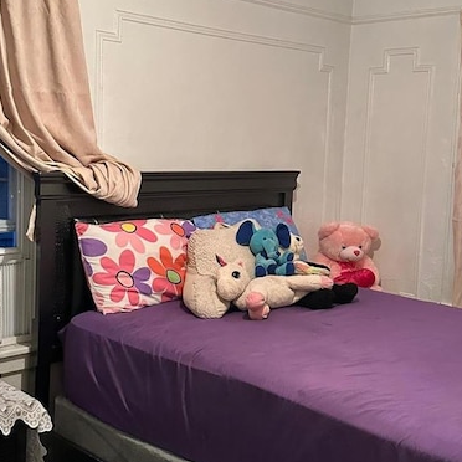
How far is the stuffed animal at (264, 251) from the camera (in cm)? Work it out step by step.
Edge pixels: (235, 238), (294, 238)
Physical span ≈ 27.1 cm
Apparent span = 294 - 235 = 59 px
Focal length ≈ 760 px
Distance = focal length × physical span / apparent span = 760 × 27.1 / 59 = 349.1 cm
